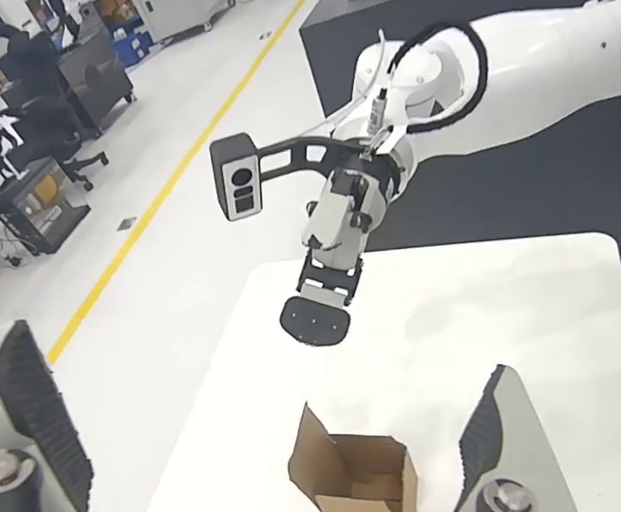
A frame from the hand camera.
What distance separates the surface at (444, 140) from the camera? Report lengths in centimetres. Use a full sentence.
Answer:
From where the picture was taken, the surface at (444, 140) is about 45.4 cm away.
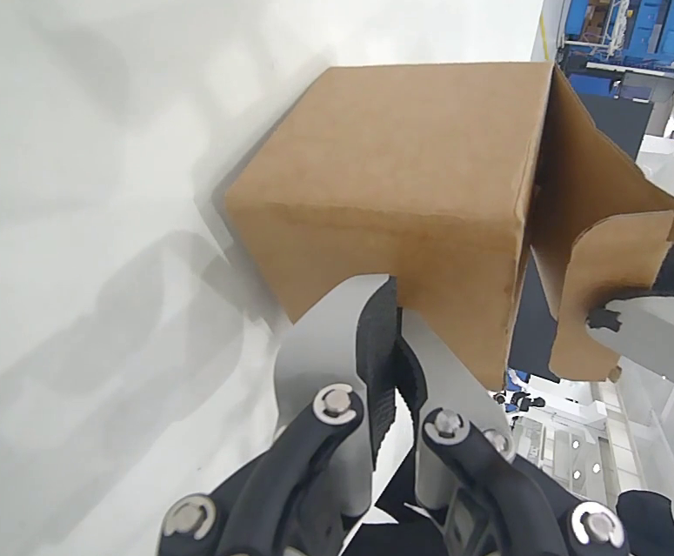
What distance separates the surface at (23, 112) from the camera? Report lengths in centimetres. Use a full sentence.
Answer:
From where the picture was taken, the surface at (23, 112) is about 8.5 cm away.
